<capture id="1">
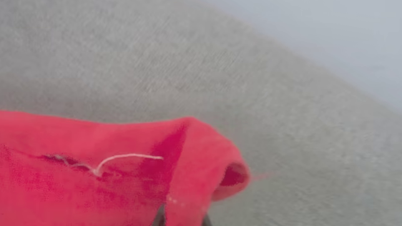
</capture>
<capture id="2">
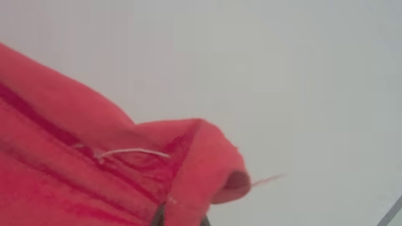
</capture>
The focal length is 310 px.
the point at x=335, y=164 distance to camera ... 17.2 in.
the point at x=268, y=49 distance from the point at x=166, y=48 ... 5.1 in.
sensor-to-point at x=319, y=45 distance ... 16.8 in.
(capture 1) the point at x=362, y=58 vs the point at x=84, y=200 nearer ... The point at x=84, y=200.
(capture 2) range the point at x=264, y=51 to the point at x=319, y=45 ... 2.8 in.
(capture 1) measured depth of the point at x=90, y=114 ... 8.6 in.
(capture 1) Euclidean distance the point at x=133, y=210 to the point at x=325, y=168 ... 5.5 in.
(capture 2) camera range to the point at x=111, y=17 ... 15.3 in.
